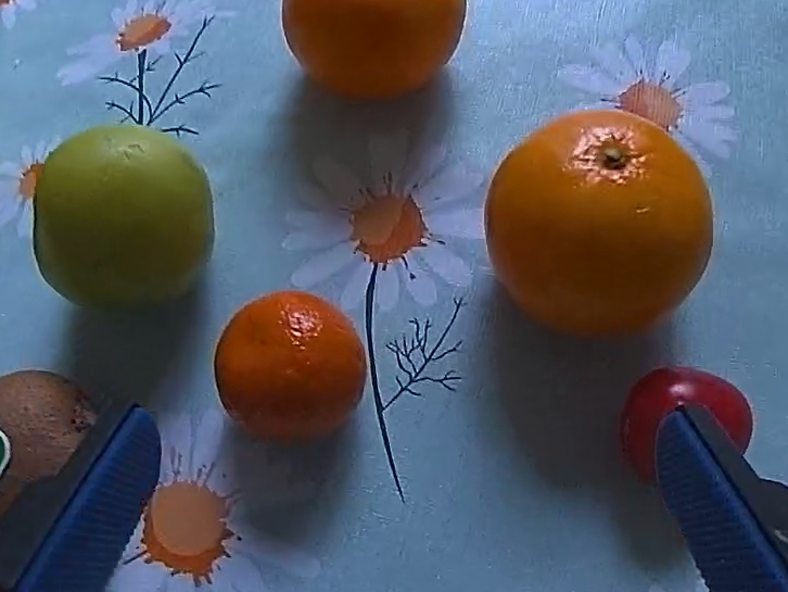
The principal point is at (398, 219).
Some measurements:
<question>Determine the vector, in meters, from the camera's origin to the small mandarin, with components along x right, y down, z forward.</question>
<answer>(-0.025, 0.030, 0.147)</answer>
